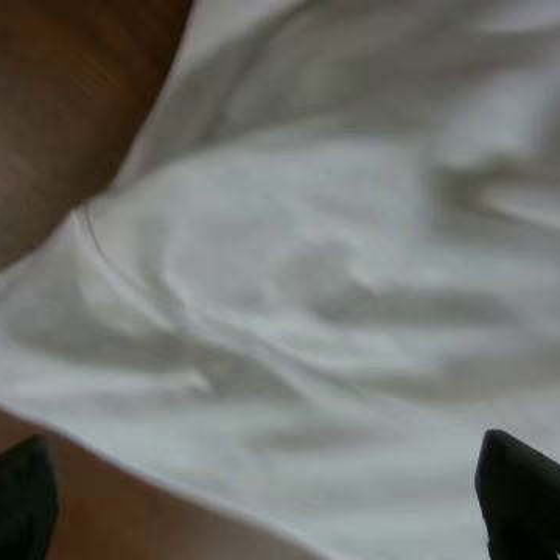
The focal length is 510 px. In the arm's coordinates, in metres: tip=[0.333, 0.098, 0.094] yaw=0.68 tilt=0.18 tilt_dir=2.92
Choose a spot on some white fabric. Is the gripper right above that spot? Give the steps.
White fabric: at (413, 249)
Spot straight below the gripper: (300, 284)
Gap right in the picture ≈ 0.040 m
Gap up in the picture ≈ 0.015 m
Picture right, in the arm's axes = (cos(yaw), sin(yaw)) = (cos(0.68), sin(0.68)) = (0.778, 0.629)
Picture up, in the arm's axes = (-sin(yaw), cos(yaw)) = (-0.629, 0.778)
Move = gap right · picture right + gap up · picture up = 0.040 · (0.778, 0.629) + 0.015 · (-0.629, 0.778) = (0.022, 0.037) m
New position = tip + move = (0.333, 0.098) + (0.022, 0.037) = (0.355, 0.135) m
Distance to move = √(0.022² + 0.037²) = 0.043 m
Lined up (within 0.02 m)? 0.043 ≥ 0.02, so no
